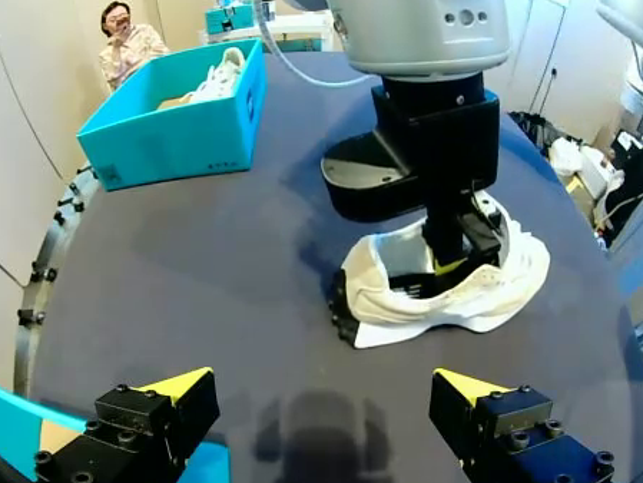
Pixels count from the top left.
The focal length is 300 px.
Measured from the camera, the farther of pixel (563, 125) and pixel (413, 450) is pixel (563, 125).
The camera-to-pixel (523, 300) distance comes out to 29 cm.
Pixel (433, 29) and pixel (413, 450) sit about 33 cm from each other.
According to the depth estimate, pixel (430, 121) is 14 cm from the camera.
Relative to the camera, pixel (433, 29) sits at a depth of 10 cm.
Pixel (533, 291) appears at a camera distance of 29 cm.
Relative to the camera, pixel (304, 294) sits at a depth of 35 cm.
